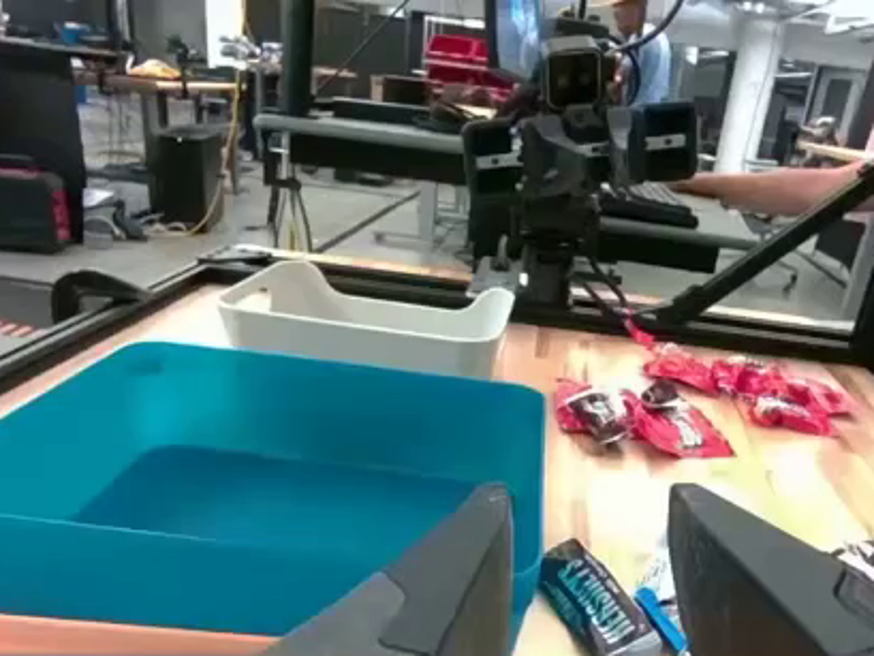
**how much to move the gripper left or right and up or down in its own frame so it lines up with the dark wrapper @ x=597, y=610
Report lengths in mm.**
right 21mm and down 151mm

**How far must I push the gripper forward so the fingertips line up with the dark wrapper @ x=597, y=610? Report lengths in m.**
around 0.174m

